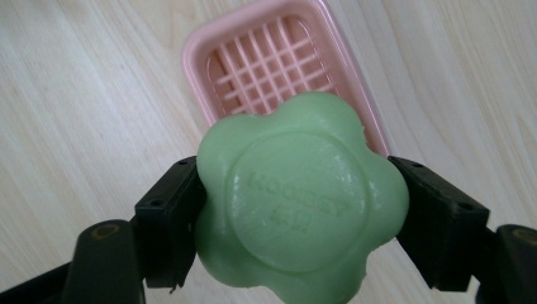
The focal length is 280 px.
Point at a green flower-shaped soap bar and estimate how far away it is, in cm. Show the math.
Position in the image: (307, 205)
Edge pixels: (209, 198), (407, 198)
Apparent size = 407 - 209 = 198 px
Actual size ≈ 5.5 cm
Distance from the camera = focal length * actual size / apparent size = 280 * 5.5 / 198 = 7.8 cm
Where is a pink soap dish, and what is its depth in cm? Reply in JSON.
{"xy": [267, 53], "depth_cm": 16.3}
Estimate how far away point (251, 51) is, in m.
0.162
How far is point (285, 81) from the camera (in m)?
0.162
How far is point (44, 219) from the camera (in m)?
0.178
